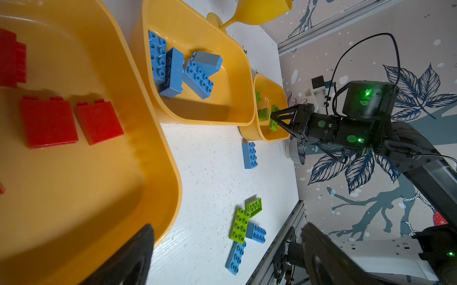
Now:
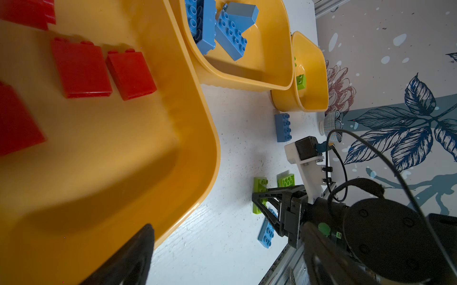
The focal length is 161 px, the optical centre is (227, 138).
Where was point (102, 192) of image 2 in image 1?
[60, 237]
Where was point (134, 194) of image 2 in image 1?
[94, 236]
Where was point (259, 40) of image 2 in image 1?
[226, 79]
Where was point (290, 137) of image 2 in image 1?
[256, 163]
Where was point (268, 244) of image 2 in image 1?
[236, 271]
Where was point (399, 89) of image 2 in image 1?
hidden
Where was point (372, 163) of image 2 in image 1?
[332, 182]
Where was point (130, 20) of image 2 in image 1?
[101, 73]
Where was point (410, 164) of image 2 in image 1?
[360, 183]
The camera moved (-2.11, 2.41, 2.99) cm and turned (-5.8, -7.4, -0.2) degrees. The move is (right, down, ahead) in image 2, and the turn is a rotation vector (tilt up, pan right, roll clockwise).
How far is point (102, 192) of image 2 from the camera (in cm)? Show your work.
Same point in image 1: (60, 237)
Lens distortion: small, but non-square pixels can throw off triangulation
Depth by eye ≈ 15.0 cm
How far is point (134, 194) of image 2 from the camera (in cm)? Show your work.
Same point in image 1: (94, 236)
Lens distortion: small, but non-square pixels can throw off triangulation
Depth by eye ≈ 16.8 cm
